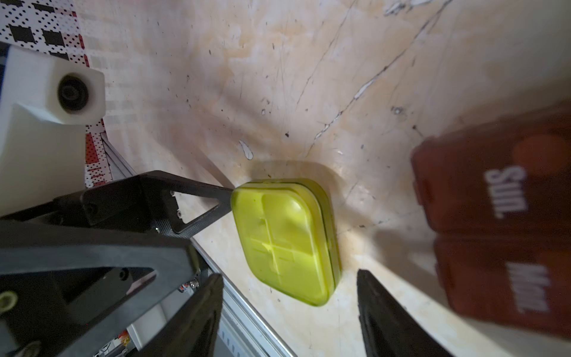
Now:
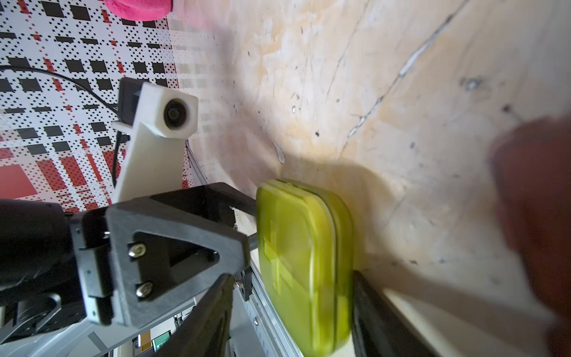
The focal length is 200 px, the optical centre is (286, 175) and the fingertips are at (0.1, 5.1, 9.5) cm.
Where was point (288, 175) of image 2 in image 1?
[256, 170]
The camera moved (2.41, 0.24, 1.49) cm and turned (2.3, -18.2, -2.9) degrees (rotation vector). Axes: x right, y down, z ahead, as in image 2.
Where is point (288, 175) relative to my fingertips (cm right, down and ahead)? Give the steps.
Same point in image 1: (256, 170)
Lens distortion: small
Corrected for the turn = (256, 170) rotated by (-2.3, 18.2, 2.9) degrees = (320, 178)
Shift in x = 320 - 288 = 32 px
Pixels from centre = 320 - 286 = 34 px
Depth = (focal length · move right - pixels from centre · move ahead) / shift = (200 · 2.41 - 34 · 1.49) / 32 = (482 - 50.66) / 32 = 431.34 / 32 = 13.5 cm
Right of the camera = (x - centre x) · depth / focal length = (288 - 286) · 13.5 / 200 = 0.1 cm
Down from the camera = (y - centre y) · depth / focal length = (175 - 175) · 13.5 / 200 = 0.0 cm
Offset = (right, down, depth) - fingertips = (0.1, 0.0, 13.5) - (0.1, 5.1, 9.5) = (0.0, -5.1, 4.0) cm
If I closed now, would that point be between the fingertips? no
